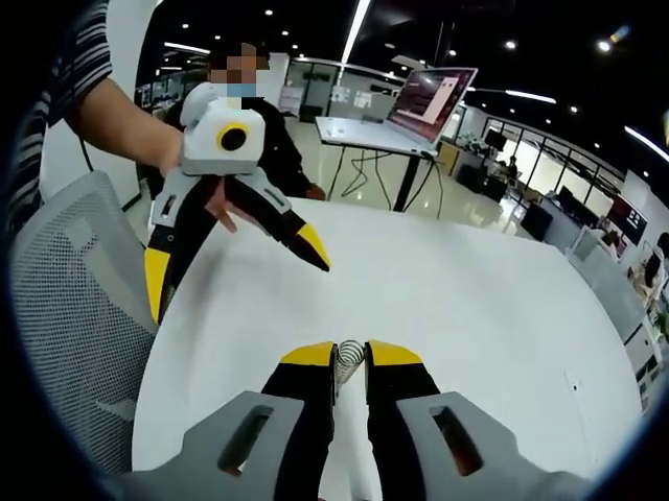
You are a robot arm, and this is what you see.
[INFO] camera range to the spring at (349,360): 0.116 m
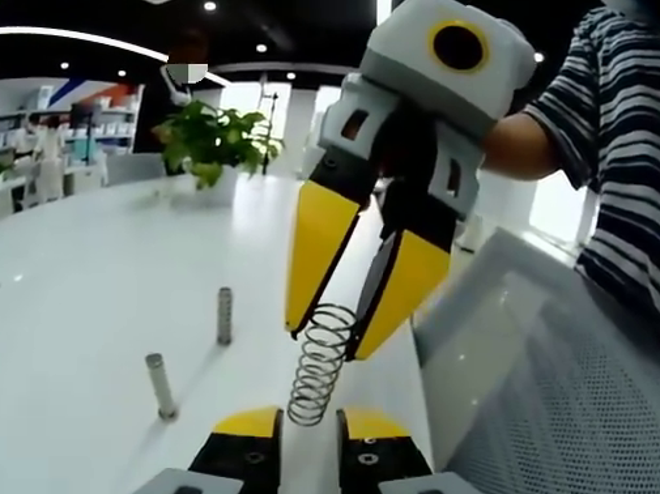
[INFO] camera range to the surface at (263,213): 0.780 m
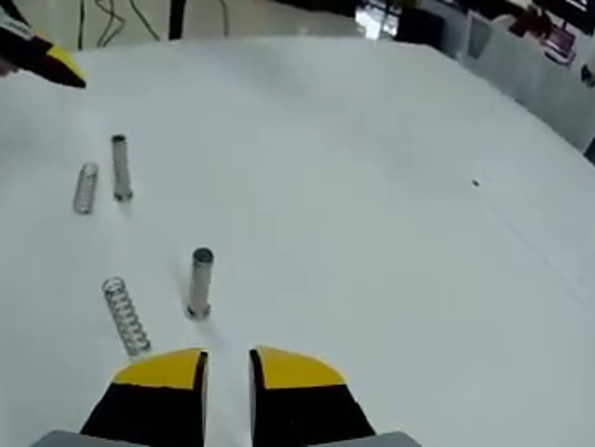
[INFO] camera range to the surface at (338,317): 0.253 m
